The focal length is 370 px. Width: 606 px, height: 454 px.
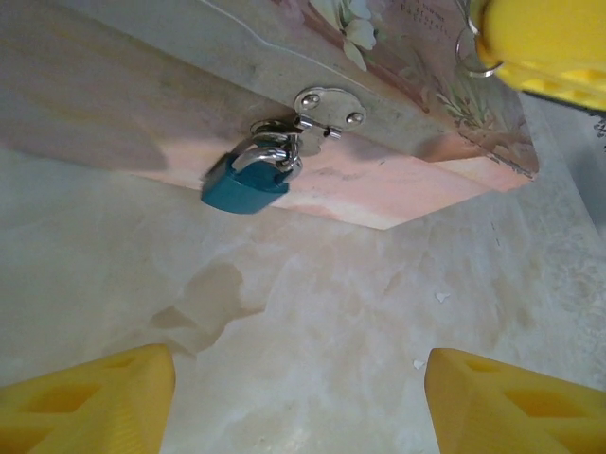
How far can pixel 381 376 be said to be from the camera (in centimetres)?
18.7

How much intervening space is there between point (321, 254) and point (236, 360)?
6.8 centimetres

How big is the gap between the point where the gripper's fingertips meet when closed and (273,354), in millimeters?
63

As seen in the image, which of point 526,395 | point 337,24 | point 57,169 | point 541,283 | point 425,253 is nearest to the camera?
point 526,395

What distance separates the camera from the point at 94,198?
129 mm

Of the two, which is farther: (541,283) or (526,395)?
(541,283)

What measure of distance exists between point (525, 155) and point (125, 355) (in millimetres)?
167

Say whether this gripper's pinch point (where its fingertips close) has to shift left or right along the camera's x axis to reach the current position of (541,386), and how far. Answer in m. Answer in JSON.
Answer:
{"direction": "right", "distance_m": 0.047}

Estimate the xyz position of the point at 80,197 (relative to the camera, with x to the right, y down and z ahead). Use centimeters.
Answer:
(-7.4, -1.1, 12.6)

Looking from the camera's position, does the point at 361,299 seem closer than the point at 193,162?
No

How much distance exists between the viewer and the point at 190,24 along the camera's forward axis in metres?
0.07

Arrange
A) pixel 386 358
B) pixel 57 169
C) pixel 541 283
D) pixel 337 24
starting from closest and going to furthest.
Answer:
pixel 337 24, pixel 57 169, pixel 386 358, pixel 541 283

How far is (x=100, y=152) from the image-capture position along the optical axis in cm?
12.3

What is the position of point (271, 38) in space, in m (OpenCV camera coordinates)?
(-0.005, -0.041, 0.079)

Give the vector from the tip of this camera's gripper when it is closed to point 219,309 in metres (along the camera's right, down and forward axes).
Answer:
(-0.031, -0.003, 0.051)

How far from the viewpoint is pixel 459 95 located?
0.13 metres

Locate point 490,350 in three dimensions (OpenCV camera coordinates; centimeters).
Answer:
(13.6, 8.4, 25.9)

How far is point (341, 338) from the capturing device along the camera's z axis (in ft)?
0.59

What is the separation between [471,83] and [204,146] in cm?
10.4

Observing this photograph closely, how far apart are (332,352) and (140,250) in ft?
0.32

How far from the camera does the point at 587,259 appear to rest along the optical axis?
0.46m

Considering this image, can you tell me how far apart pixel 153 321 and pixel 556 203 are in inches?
19.25

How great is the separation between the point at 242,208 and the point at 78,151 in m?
0.06

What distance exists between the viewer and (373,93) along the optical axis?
0.10 meters

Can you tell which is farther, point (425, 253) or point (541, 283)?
point (541, 283)

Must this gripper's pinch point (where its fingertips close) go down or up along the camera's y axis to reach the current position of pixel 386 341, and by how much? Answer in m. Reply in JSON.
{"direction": "down", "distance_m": 0.025}

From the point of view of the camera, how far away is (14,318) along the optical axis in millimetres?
106
